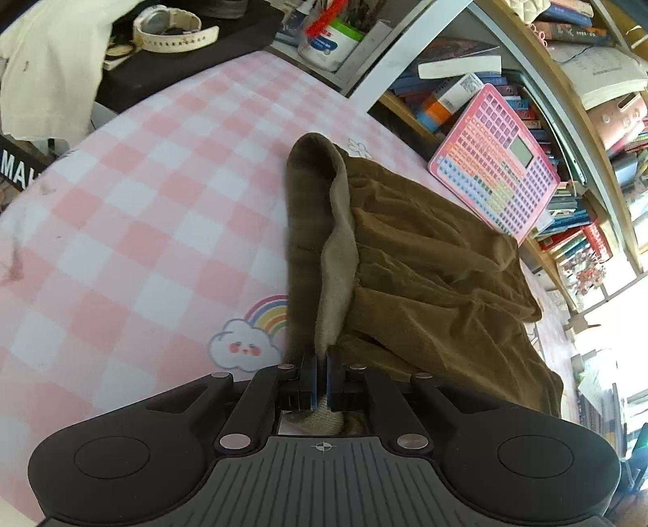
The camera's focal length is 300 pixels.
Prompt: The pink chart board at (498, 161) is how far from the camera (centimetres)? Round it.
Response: roughly 47cm

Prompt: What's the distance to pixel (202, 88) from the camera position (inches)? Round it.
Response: roughly 10in

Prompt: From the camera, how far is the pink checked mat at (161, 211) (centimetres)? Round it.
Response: roughly 16cm

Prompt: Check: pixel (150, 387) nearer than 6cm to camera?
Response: no

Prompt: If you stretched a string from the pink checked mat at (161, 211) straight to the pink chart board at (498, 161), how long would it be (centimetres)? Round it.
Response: roughly 55cm

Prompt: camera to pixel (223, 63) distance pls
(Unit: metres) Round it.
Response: roughly 0.29m

